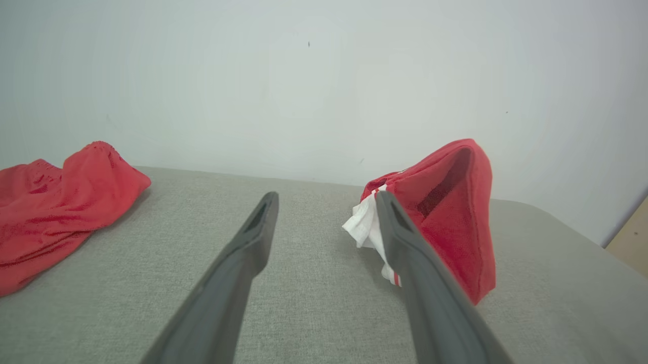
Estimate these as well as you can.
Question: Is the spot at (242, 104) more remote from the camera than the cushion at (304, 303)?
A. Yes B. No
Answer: A

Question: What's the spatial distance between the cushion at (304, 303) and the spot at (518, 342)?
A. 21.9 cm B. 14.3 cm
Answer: A

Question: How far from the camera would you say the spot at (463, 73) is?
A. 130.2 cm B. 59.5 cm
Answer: B

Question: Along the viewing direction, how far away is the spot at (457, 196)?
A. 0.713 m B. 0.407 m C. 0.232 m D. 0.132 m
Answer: C

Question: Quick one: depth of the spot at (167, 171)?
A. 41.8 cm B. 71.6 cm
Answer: A

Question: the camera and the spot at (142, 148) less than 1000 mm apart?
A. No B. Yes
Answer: B

